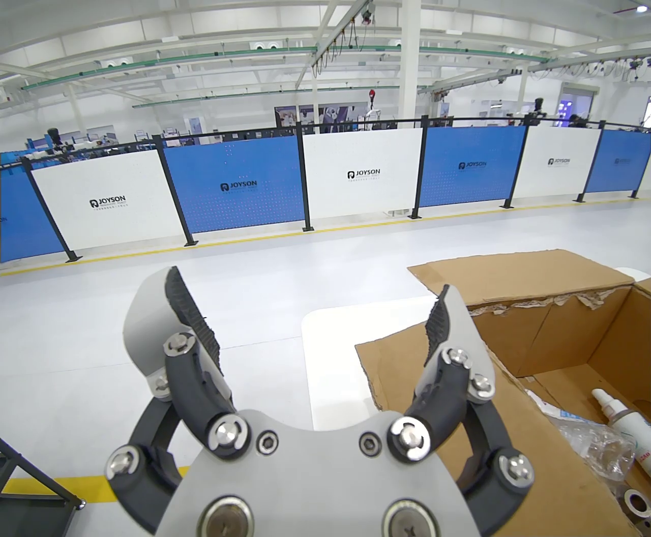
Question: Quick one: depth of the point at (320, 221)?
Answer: 3.071 m.

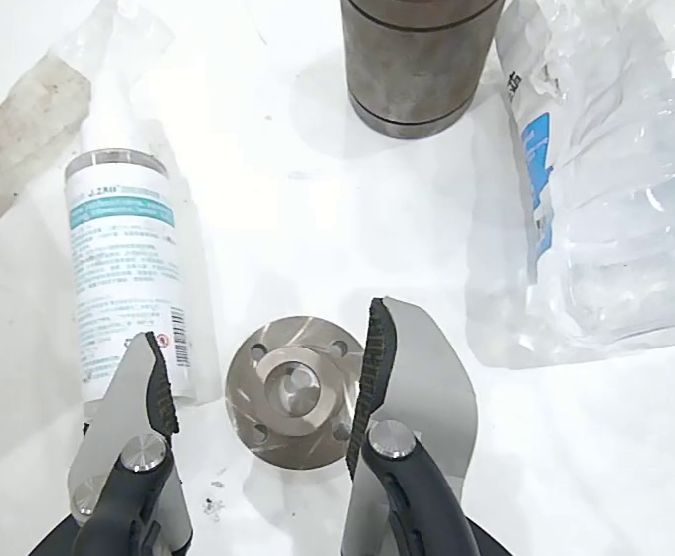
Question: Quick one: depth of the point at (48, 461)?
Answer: 0.187 m.

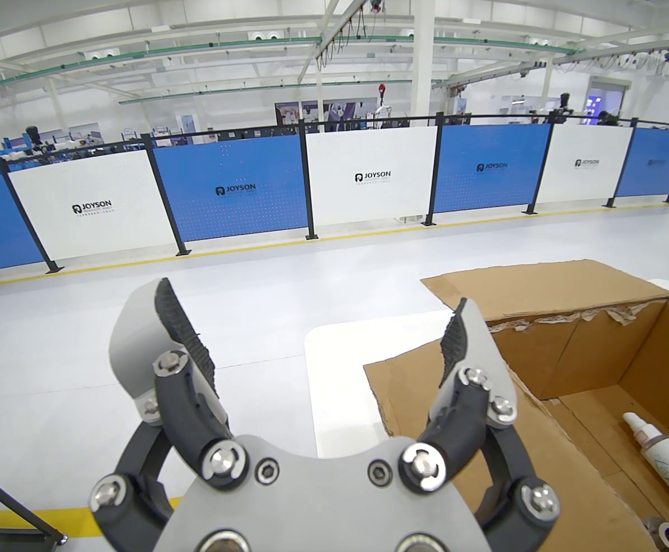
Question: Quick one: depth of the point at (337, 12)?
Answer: 6.674 m.

